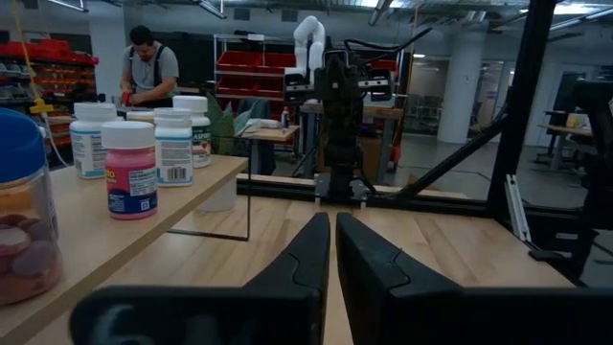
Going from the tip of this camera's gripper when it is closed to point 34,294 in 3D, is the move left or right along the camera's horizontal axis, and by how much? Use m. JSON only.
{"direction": "left", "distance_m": 0.152}

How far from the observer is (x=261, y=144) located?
263.3cm

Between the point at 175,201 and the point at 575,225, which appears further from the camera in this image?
the point at 575,225

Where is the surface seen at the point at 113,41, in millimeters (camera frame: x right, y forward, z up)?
(-2888, 4542, 1977)

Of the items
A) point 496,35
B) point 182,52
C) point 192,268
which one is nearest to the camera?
point 192,268

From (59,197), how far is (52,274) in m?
0.159

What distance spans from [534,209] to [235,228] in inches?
28.13

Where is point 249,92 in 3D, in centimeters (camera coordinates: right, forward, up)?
(-74.7, 391.8, 104.6)

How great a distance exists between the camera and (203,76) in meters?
4.560

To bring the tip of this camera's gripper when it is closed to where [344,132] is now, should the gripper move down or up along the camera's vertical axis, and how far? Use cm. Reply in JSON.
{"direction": "up", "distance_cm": 10.8}

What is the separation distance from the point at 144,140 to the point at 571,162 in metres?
6.312

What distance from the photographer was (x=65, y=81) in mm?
3457

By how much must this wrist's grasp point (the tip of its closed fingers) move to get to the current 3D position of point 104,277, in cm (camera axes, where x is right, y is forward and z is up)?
(-14.0, 8.7, -4.6)

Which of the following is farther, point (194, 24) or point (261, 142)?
point (194, 24)

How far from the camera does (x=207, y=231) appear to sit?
1.859 feet

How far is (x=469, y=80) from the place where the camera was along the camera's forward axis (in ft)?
16.582

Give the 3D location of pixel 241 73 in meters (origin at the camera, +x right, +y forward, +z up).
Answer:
(-0.868, 4.028, 1.327)

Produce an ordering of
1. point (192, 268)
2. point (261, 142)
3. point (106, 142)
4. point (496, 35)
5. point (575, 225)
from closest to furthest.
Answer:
1. point (106, 142)
2. point (192, 268)
3. point (575, 225)
4. point (261, 142)
5. point (496, 35)

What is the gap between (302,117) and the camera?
2.711m

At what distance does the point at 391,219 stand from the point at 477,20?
5.598m

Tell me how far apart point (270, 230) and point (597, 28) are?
6908 mm

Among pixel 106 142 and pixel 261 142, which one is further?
pixel 261 142

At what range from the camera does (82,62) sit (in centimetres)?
359.1

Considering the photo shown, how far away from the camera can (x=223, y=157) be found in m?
0.489

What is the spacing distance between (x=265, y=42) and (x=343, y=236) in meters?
4.715

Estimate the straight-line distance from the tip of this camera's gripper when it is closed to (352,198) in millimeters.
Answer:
628

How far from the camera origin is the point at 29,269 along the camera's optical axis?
15.5cm
